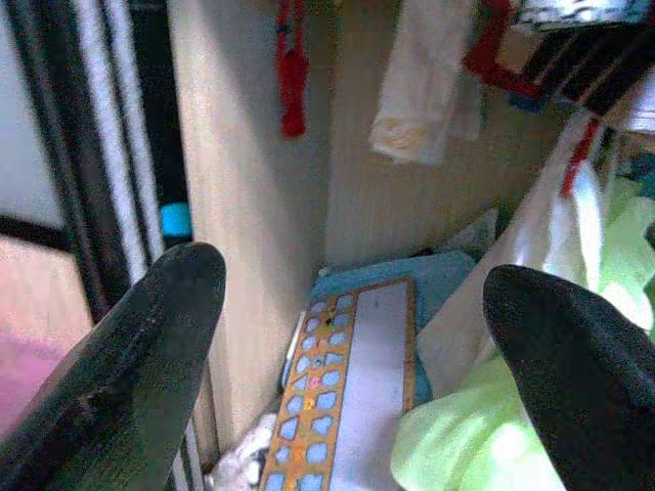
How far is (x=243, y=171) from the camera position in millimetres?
455

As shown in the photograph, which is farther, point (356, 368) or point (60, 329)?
point (356, 368)

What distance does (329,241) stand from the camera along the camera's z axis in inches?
31.52

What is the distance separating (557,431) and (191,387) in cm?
6.9

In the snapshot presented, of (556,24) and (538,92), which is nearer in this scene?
(556,24)

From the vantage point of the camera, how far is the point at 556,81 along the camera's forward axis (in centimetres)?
28.6

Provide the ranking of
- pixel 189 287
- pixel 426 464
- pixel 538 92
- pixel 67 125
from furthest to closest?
pixel 426 464 > pixel 538 92 > pixel 67 125 > pixel 189 287

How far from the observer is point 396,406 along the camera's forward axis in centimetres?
53.3

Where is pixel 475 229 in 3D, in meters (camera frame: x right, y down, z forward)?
(0.229, -0.023, 0.653)

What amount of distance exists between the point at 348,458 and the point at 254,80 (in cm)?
45.7

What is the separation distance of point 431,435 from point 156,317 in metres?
0.38

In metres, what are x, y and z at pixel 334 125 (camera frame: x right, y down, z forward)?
(0.007, -0.199, 0.694)

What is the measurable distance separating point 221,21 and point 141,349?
1.248ft

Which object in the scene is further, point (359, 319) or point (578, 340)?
point (359, 319)

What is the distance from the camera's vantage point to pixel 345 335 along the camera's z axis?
26.38 inches

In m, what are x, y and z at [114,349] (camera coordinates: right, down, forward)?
(-0.032, 0.016, 0.061)

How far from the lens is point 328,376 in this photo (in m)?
0.62

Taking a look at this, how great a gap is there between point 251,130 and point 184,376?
40.9 centimetres

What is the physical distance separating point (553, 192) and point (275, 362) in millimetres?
514

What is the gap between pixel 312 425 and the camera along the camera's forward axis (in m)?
0.57

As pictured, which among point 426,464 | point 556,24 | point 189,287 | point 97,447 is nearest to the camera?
point 97,447

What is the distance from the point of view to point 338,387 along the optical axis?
1.965 feet

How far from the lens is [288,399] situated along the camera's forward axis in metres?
0.62
